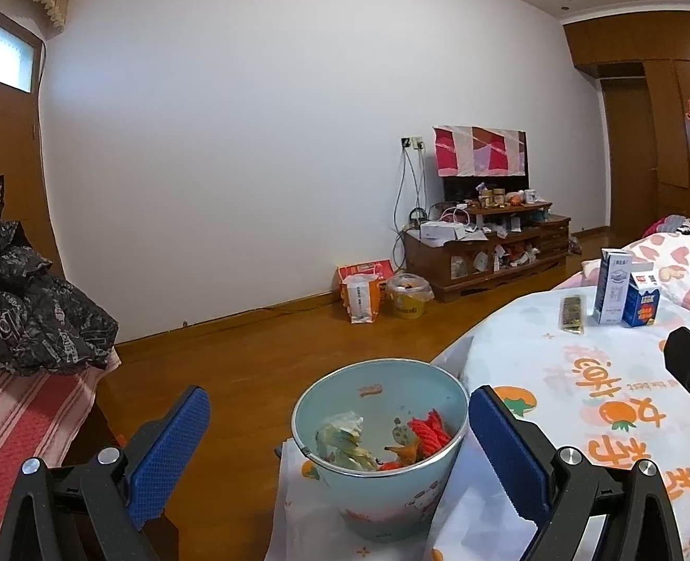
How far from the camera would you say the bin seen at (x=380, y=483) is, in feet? 0.9ft
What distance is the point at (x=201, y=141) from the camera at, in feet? 5.6ft
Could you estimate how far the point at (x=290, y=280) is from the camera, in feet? 7.1ft
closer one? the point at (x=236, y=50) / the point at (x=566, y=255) the point at (x=236, y=50)
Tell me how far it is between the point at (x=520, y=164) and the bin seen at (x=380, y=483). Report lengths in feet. 8.9ft
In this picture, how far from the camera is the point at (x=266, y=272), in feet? 6.8ft
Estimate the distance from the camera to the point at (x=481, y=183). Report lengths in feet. 7.2ft
